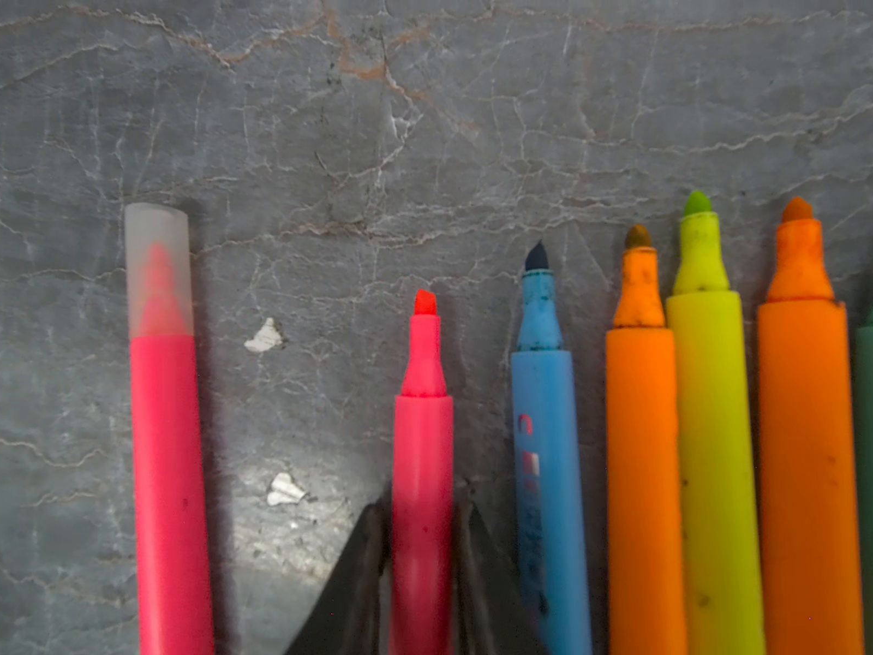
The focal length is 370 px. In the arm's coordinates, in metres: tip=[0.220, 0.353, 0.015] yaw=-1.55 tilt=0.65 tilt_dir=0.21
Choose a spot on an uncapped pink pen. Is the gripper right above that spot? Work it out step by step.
Uncapped pink pen: at (423, 432)
Spot straight below the gripper: (412, 526)
Gap right in the image ≈ 0.004 m
Gap up in the image ≈ 0.023 m
Image right, in the arm's axes = (cos(yaw), sin(yaw)) = (cos(-1.55), sin(-1.55)) = (0.021, -1.000)
Image up, in the arm's axes = (-sin(yaw), cos(yaw)) = (1.000, 0.021)
Move = gap right × image right + gap up × image up = 0.004 × (0.021, -1.000) + 0.023 × (1.000, 0.021) = (0.023, -0.004) m
Goal = tip + move = (0.220, 0.353) + (0.023, -0.004) = (0.243, 0.349) m
Length of the move = √(0.023² + (-0.004)²) = 0.023 m
Lined up (within 0.02 m)? 0.023 ≥ 0.02, so no
